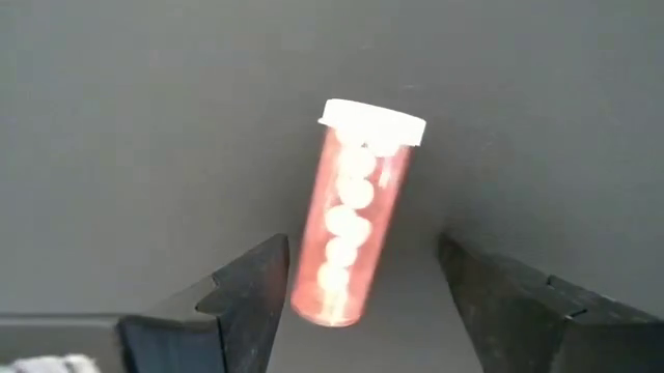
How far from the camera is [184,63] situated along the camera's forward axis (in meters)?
0.113

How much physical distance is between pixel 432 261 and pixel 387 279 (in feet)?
0.051

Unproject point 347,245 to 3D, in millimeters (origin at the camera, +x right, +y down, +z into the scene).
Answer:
(4, 16, 93)

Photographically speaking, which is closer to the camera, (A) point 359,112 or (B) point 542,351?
(B) point 542,351

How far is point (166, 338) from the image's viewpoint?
4.2 cm

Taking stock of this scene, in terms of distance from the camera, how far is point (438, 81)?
0.330 ft

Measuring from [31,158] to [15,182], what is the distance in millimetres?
13

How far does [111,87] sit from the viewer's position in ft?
0.390

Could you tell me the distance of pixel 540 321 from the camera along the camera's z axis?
6.3cm

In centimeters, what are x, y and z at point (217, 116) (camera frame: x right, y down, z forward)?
(-3.9, -2.4, 11.4)

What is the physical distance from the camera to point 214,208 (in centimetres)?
11.8

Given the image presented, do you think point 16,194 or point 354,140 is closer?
point 354,140

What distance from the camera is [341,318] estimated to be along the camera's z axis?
0.322 feet

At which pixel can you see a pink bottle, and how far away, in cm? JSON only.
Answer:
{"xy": [353, 217], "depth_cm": 9.1}

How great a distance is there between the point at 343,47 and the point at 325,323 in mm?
84

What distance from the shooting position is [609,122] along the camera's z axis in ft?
0.309

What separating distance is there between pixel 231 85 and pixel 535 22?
94 mm
